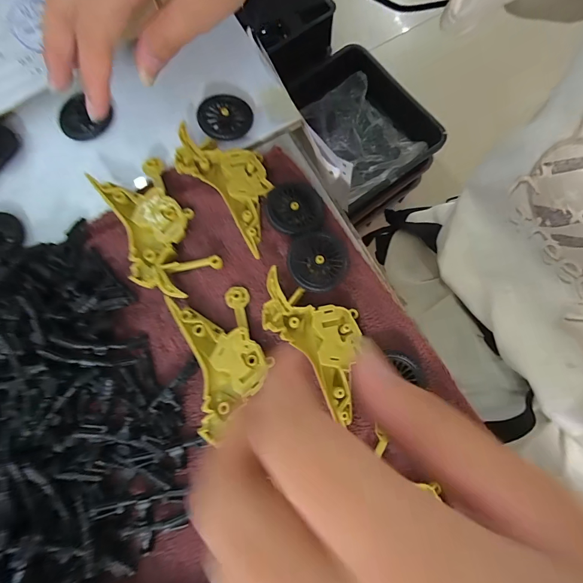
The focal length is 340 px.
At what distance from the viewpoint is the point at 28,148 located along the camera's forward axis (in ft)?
0.818

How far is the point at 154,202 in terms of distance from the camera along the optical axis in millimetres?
220

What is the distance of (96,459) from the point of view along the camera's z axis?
0.191 m

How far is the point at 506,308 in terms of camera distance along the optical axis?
25.4 centimetres

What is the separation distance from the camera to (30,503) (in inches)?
7.04

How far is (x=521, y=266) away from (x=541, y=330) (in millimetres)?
46

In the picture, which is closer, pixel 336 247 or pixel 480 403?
pixel 336 247

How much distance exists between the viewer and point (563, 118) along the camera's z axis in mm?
176

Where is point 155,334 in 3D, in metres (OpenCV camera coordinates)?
(-0.085, 0.027, 0.212)

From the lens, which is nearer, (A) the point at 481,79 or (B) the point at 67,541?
(B) the point at 67,541

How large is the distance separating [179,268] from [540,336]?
0.802 feet

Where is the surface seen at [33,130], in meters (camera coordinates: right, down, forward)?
(-0.192, -0.119, 0.252)

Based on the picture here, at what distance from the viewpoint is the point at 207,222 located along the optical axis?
22.7cm

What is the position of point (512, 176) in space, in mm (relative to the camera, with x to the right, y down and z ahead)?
(142, -74, 218)

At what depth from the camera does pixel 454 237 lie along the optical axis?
27.8cm

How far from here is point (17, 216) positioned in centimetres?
23.7

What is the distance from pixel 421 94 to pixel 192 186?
0.844m

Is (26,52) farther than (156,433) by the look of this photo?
Yes

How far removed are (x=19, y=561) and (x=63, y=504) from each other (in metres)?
0.026

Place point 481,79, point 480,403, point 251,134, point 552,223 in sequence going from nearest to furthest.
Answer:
point 552,223 → point 251,134 → point 480,403 → point 481,79

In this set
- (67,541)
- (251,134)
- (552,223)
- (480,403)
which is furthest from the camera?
(480,403)

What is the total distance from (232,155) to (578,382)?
0.259m

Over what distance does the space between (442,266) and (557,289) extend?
0.083 meters
